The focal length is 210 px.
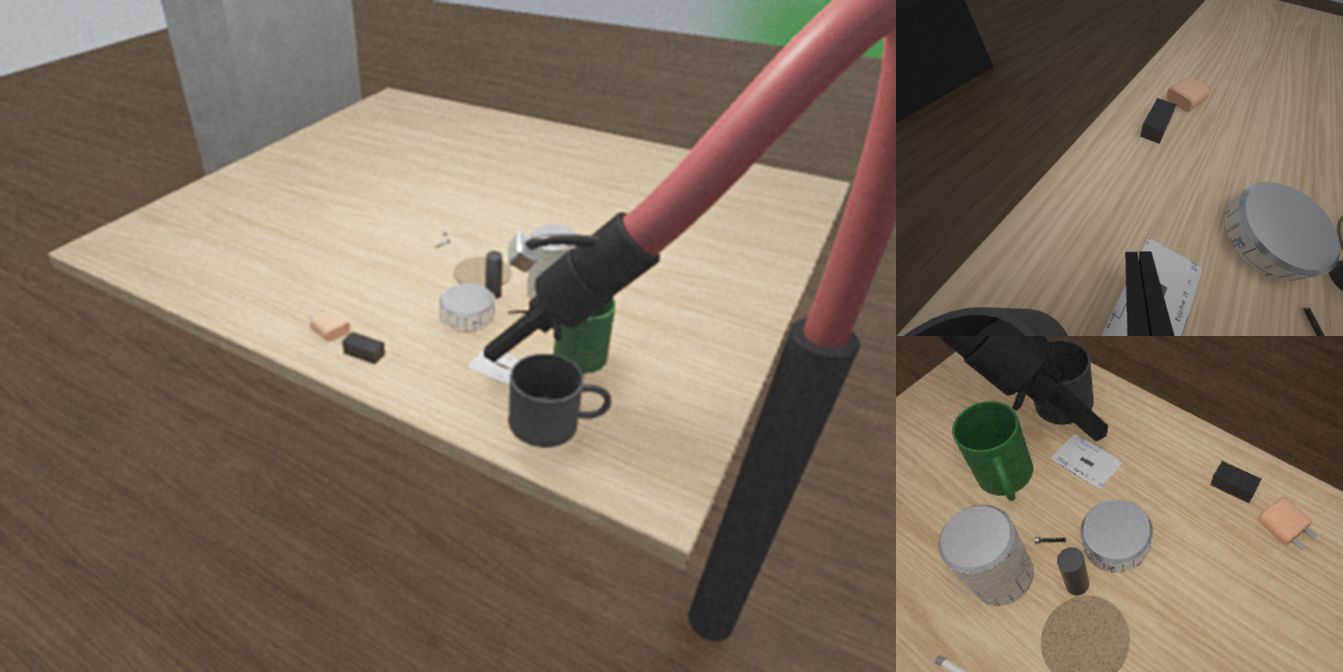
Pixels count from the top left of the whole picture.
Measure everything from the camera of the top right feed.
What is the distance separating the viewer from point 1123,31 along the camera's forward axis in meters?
2.026

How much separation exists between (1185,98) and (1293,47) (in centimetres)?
35.6

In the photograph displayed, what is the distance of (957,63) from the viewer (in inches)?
52.90

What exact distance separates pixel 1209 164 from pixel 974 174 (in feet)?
3.795

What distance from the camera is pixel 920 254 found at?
0.842 metres

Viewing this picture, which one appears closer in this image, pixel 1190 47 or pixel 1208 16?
pixel 1190 47

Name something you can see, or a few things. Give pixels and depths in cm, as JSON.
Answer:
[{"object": "card", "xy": [1174, 287], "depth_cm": 18.0}, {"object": "can", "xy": [1281, 232], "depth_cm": 17.8}, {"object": "block", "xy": [1157, 120], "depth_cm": 26.0}, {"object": "plug", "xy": [1188, 94], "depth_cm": 29.3}]

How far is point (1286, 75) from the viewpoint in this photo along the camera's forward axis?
0.384 m

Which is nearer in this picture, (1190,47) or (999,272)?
(999,272)

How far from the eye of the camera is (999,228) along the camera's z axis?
0.198 m

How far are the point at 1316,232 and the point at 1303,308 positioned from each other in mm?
65

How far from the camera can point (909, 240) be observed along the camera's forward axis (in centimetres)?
86.7

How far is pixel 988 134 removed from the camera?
47.55 inches

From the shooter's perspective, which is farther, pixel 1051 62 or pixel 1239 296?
pixel 1051 62

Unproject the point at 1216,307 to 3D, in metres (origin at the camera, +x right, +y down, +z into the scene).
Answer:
(0.080, 0.114, 0.175)

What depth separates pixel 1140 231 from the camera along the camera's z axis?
20.5cm

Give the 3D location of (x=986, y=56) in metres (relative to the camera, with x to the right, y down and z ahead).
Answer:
(-0.931, -0.780, 1.483)

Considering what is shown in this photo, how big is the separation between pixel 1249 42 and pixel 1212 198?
40.6cm
